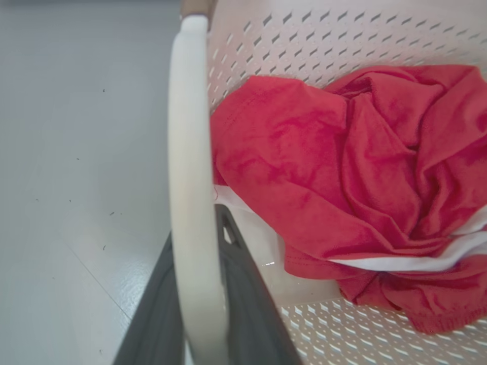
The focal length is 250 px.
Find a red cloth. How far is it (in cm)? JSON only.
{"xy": [366, 161], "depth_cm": 17.1}
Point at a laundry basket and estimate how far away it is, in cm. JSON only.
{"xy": [303, 39], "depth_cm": 16.0}
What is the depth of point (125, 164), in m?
0.263
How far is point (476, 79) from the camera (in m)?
0.150
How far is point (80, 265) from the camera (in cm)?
24.8
